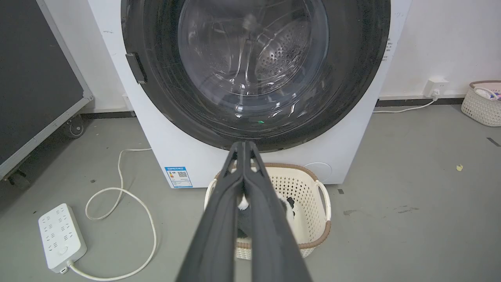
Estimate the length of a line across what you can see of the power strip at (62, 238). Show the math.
Real span: about 11.2 cm
Edges: (43, 246), (80, 231)
Span in the image = sqrt((80 - 43)^2 + (246 - 231)^2) = 40 px
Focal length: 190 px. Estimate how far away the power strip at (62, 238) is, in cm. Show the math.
Depth = focal length * real span / span in the image = 190 * 11.2 / 40 = 53.2 cm
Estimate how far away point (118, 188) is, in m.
0.731
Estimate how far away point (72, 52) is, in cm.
93.6
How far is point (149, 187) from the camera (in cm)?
73.5
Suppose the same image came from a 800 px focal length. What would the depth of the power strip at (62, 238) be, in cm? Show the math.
Depth = focal length * real span / span in the image = 800 * 11.2 / 40 = 224.0 cm
